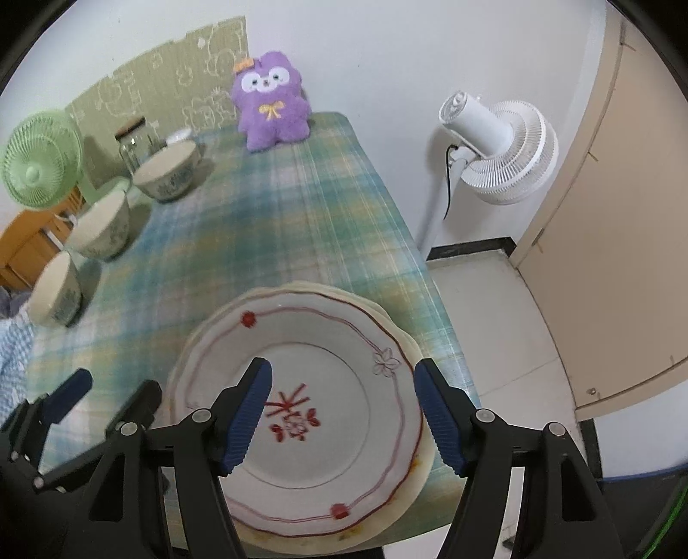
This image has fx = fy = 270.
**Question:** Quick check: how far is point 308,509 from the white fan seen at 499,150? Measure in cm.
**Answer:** 66.3cm

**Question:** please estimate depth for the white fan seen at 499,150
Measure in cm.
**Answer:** 44.4cm

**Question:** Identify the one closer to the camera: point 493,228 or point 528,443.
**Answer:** point 528,443

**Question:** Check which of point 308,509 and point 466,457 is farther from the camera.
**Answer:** point 308,509

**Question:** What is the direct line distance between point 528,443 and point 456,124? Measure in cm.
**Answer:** 56.0cm

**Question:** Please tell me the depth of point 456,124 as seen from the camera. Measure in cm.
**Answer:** 42.1cm

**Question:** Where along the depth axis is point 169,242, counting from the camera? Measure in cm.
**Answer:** 31.2cm

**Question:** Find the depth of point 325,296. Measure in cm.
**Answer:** 19.7cm

